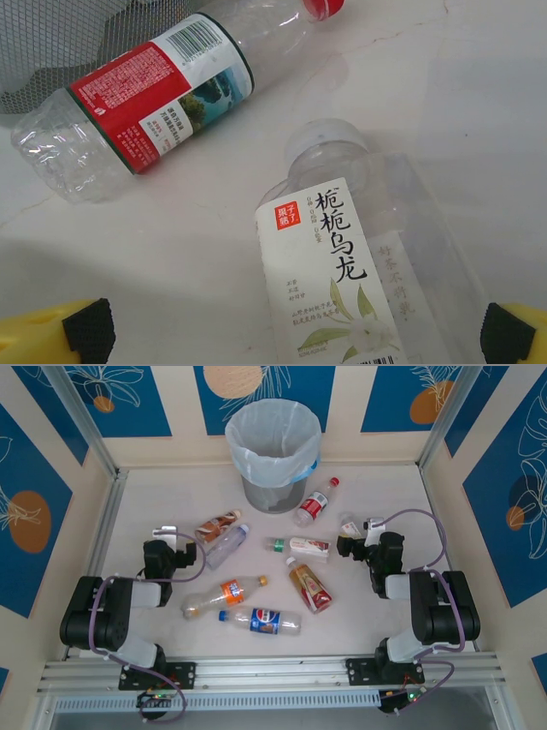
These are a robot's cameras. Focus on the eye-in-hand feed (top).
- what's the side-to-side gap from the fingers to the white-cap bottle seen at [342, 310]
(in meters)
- right 0.014 m
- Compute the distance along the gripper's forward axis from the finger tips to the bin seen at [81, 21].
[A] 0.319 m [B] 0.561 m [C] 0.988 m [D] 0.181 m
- [D] 0.181 m
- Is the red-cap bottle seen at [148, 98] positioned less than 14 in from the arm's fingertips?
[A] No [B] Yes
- [B] Yes
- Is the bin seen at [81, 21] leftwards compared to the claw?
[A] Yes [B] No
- [A] Yes
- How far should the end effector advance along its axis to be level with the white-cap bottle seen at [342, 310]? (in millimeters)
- 16 mm
